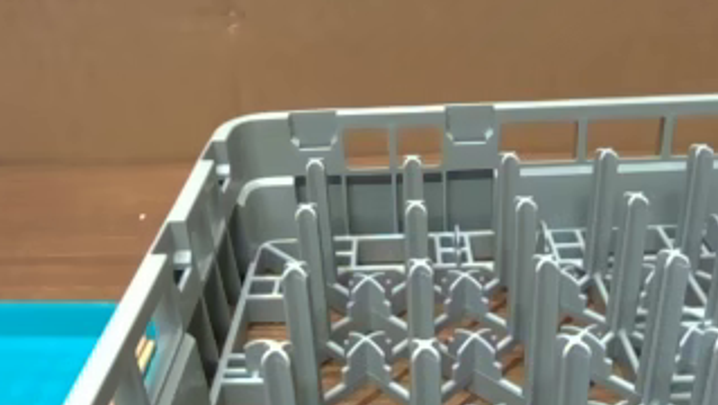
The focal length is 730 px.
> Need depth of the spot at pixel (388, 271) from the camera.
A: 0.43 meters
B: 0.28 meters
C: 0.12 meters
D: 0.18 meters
A
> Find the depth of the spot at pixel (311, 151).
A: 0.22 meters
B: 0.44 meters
B
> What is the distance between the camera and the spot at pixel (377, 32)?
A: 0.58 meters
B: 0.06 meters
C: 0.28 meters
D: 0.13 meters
A
